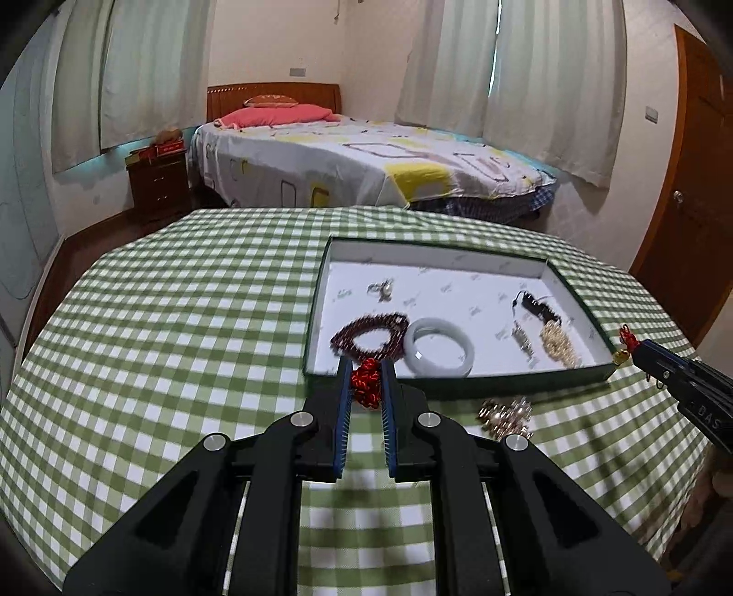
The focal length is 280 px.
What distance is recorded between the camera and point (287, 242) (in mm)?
399

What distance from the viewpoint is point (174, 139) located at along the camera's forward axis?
1.431 m

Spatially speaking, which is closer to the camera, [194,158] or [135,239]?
[135,239]

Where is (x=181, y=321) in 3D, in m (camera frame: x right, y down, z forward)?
(-0.197, 0.027, 0.253)

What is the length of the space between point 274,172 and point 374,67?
6.653 ft

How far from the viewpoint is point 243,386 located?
20.7 cm

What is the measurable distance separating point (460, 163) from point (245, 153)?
88.1 centimetres

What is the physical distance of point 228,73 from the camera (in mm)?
1586

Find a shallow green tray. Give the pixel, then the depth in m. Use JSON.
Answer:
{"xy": [435, 251], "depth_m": 0.363}

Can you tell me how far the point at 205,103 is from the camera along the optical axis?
5.070 feet

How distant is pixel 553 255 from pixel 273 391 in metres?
0.525

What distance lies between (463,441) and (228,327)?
0.825ft

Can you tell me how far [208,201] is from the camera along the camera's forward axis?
183.2cm

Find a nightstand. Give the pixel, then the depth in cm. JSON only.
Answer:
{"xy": [158, 184], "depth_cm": 145.8}

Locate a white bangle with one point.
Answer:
(440, 351)

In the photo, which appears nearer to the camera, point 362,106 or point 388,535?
point 388,535

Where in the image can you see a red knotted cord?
(367, 383)

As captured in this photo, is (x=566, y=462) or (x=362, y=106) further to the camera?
(x=362, y=106)

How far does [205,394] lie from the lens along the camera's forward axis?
0.637 ft

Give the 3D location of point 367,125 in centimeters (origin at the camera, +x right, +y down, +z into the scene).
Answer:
(0.4, -121.1, 175.2)

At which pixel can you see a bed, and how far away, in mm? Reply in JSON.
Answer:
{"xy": [367, 161], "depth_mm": 604}

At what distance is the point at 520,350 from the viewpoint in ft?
0.866

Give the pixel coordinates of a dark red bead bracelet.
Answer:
(367,337)
